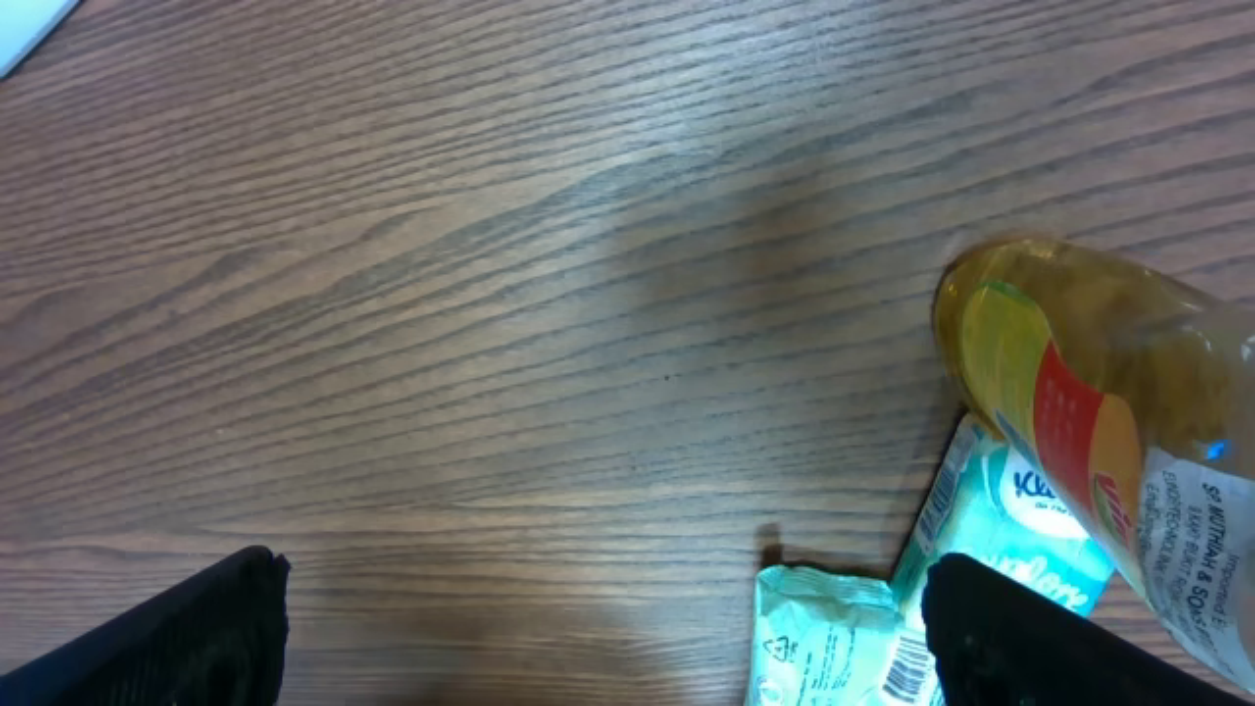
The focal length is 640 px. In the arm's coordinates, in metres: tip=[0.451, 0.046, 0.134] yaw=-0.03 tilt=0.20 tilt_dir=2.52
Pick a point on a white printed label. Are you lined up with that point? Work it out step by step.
White printed label: pixel (1197, 522)
Going straight down, the gripper lands at: (690, 330)
Offset right in the picture ≈ 0.081 m
Offset up in the picture ≈ 0.013 m (as if seen from straight overhead; perspective puts the point's pixel below the landing spot)
Picture right, in the arm's axes = (cos(yaw), sin(yaw)) = (cos(-0.03), sin(-0.03)) = (1.000, -0.030)
Picture up, in the arm's axes = (-sin(yaw), cos(yaw)) = (0.030, 1.000)
Move = offset right * picture right + offset up * picture up = 0.081 * (1.000, -0.030) + 0.013 * (0.030, 1.000) = (0.081, 0.011) m
New position = tip + move = (0.451, 0.046) + (0.081, 0.011) = (0.532, 0.057) m
Distance to move = sqrt(0.081^2 + 0.011^2) = 0.082 m
Lined up (within 0.02 m)? 0.082 >= 0.02, so no
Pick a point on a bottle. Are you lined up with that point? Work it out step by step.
Bottle: pixel (1095, 353)
Going straight down, the gripper lands at: (690, 330)
Offset right in the picture ≈ 0.081 m
Offset up in the picture ≈ 0.026 m (as if seen from straight overhead; perspective puts the point's pixel below the landing spot)
Picture right, in the arm's axes = (cos(yaw), sin(yaw)) = (cos(-0.03), sin(-0.03)) = (1.000, -0.030)
Picture up, in the arm's axes = (-sin(yaw), cos(yaw)) = (0.030, 1.000)
Move = offset right * picture right + offset up * picture up = 0.081 * (1.000, -0.030) + 0.026 * (0.030, 1.000) = (0.082, 0.024) m
New position = tip + move = (0.451, 0.046) + (0.082, 0.024) = (0.533, 0.070) m
Distance to move = sqrt(0.082^2 + 0.024^2) = 0.085 m
Lined up (within 0.02 m)? 0.085 >= 0.02, so no
